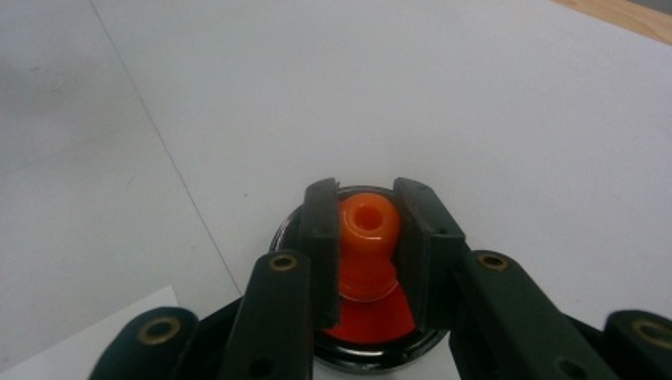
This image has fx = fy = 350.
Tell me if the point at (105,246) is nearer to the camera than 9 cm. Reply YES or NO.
NO.
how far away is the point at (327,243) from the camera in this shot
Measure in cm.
7.5 cm.
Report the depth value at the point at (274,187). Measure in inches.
6.2 in.
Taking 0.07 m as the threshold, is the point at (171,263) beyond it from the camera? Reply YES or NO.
YES.
